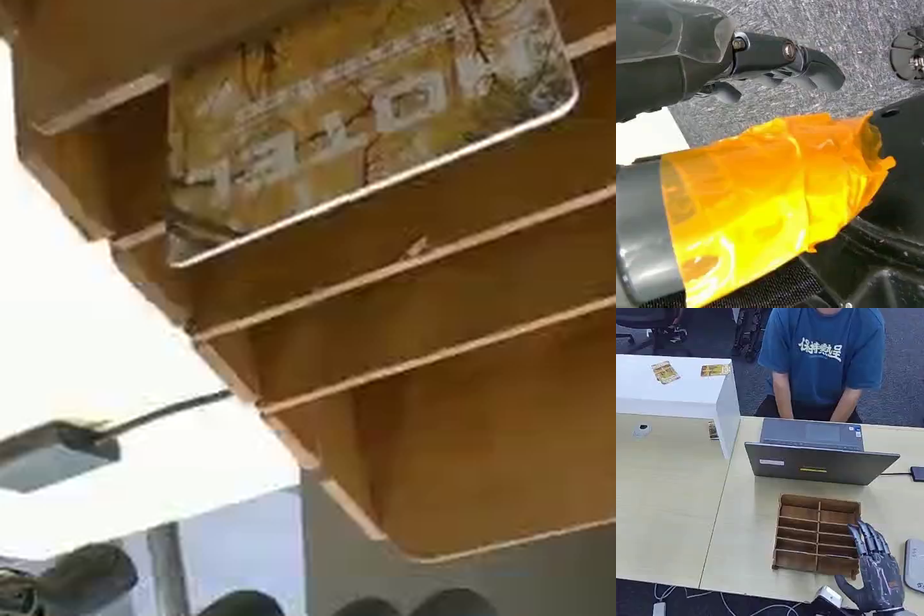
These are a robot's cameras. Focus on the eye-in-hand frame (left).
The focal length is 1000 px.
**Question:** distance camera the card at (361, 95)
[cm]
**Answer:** 13.0 cm

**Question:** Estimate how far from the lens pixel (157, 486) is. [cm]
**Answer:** 63.2 cm

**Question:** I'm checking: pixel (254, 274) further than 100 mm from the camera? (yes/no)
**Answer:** Yes

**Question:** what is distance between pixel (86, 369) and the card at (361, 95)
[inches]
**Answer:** 13.5 in

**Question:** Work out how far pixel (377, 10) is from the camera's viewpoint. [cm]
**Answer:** 13.9 cm

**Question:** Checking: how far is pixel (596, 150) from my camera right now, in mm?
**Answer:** 170 mm

